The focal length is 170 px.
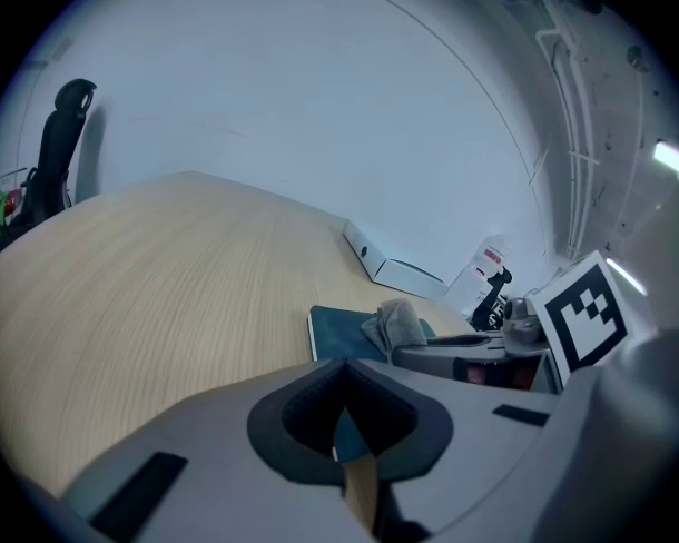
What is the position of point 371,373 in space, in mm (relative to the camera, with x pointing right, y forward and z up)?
(17, 82, -56)

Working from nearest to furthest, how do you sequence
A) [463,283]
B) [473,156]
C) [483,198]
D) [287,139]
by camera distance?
1. [287,139]
2. [473,156]
3. [483,198]
4. [463,283]

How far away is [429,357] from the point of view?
0.128 metres

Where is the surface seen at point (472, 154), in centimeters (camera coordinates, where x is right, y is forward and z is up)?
(97.3, 89.3, 87.2)

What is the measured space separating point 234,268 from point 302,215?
1.434 feet

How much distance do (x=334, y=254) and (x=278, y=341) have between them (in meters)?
0.279

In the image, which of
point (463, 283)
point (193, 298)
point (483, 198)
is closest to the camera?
point (193, 298)

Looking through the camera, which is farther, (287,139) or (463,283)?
(463,283)

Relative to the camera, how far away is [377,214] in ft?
3.270

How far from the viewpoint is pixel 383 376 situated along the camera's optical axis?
77mm

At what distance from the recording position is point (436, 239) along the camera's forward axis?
4.021 ft

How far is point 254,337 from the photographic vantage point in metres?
0.148

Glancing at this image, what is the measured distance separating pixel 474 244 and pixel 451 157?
911mm

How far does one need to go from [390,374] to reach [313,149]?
3.069 ft

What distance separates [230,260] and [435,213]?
128.7 centimetres

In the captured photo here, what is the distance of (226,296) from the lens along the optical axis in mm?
171

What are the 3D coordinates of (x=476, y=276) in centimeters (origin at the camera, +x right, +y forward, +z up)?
(139.0, 142.2, -4.7)

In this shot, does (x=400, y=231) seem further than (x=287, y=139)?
Yes

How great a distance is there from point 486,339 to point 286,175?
93.2 cm

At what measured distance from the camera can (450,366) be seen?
0.363 ft

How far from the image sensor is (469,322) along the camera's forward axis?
1770 millimetres

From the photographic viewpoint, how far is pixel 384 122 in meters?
0.716

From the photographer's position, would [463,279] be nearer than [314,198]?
No
